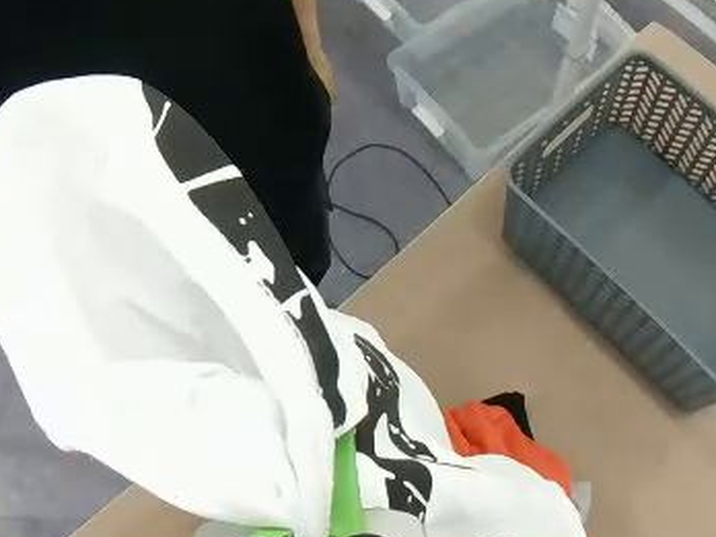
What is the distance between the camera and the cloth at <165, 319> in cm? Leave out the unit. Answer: 13.4
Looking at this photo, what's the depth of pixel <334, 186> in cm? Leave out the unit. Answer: 180.2
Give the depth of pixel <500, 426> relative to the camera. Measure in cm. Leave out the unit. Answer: 61.5
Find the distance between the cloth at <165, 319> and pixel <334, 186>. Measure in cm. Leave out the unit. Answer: 168.1
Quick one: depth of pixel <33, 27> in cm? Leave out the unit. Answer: 45.7
